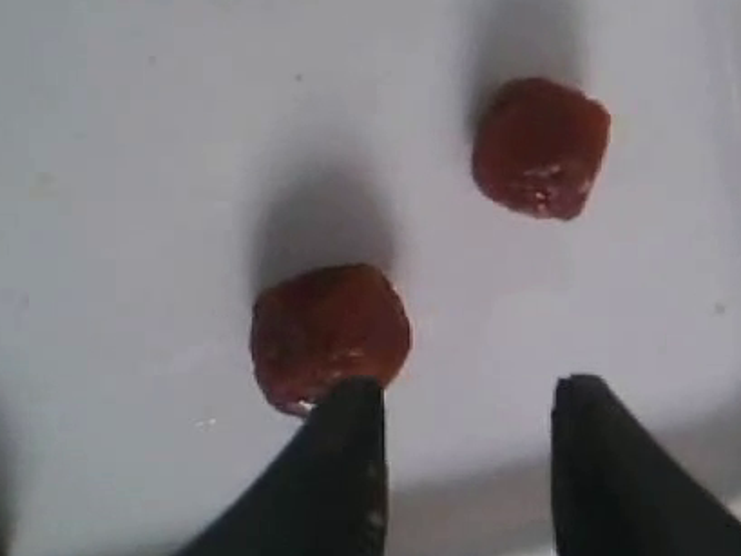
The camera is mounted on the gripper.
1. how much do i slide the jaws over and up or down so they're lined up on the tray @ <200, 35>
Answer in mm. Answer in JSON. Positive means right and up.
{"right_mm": -49, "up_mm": 43}
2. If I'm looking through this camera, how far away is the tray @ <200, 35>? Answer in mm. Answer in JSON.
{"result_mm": 165}
